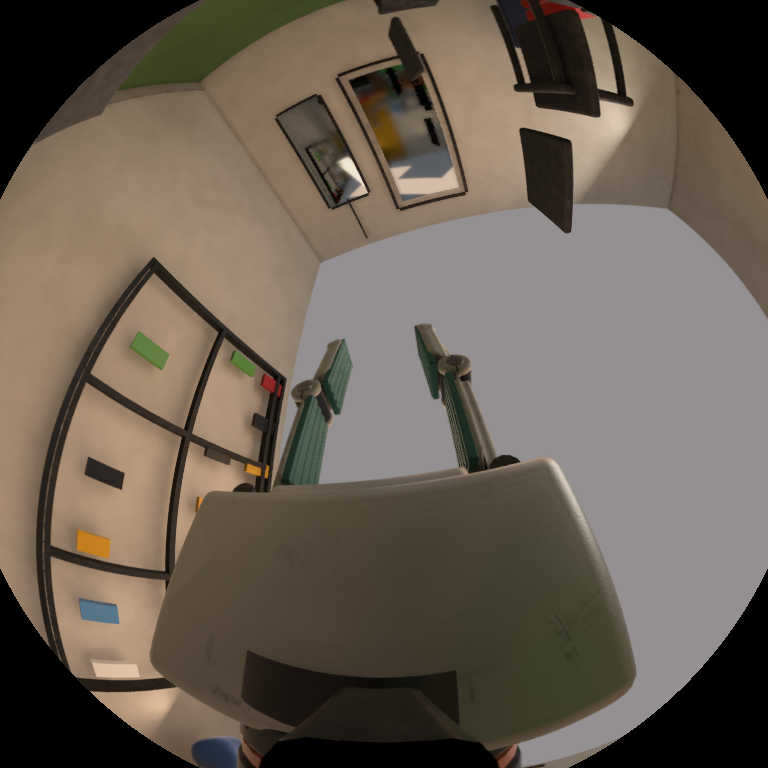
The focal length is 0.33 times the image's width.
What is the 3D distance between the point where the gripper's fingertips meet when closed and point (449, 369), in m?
0.06

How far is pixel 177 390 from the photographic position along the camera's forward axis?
1027 millimetres

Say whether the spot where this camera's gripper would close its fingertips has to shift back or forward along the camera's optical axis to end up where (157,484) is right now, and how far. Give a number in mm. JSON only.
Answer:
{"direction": "forward", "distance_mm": 621}

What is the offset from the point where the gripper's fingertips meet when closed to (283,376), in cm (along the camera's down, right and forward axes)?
(-3.7, -73.5, 161.2)

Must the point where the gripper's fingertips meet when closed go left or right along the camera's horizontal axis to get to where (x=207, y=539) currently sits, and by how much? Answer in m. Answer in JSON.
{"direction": "left", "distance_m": 0.042}

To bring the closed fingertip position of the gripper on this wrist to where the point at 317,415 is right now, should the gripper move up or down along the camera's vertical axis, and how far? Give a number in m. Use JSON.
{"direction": "down", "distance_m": 0.033}

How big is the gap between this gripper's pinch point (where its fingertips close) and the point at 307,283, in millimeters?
2763

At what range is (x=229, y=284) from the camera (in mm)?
1483

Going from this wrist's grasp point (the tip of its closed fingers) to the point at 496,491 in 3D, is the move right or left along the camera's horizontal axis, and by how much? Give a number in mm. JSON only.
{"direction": "right", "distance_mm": 24}

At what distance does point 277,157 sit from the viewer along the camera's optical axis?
172.6 cm

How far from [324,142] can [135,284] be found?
2174mm

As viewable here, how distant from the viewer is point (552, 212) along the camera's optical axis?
87.2 cm

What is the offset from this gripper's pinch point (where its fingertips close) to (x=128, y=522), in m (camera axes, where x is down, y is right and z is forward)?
(0.605, -1.084, 0.408)

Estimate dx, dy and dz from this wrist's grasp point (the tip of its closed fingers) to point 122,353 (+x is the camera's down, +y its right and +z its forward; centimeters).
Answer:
(-12.2, -119.4, 55.8)

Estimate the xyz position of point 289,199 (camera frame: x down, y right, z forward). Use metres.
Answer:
(-2.026, -1.038, 2.179)

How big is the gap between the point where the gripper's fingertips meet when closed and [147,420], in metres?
1.29

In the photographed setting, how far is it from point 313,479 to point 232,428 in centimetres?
154.9

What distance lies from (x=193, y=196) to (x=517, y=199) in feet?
10.37

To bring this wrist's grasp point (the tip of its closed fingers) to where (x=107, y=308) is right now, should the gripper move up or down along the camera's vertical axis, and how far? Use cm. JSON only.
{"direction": "up", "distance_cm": 32.8}

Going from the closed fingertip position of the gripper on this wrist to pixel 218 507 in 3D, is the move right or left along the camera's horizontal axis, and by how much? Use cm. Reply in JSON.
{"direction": "left", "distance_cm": 4.3}
